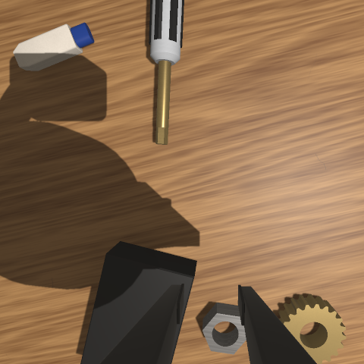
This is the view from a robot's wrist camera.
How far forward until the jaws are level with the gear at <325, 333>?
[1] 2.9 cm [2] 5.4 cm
[2] 5.4 cm
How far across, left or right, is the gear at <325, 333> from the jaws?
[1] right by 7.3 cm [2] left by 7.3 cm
[1] right by 7.3 cm
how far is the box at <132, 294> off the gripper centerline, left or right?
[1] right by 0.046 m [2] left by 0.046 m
[2] left by 0.046 m
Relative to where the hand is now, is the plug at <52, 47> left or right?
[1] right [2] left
[2] left
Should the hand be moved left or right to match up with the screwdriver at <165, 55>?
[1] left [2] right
[1] left
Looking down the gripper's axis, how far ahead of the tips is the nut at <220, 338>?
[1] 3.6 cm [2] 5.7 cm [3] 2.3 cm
[2] 5.7 cm
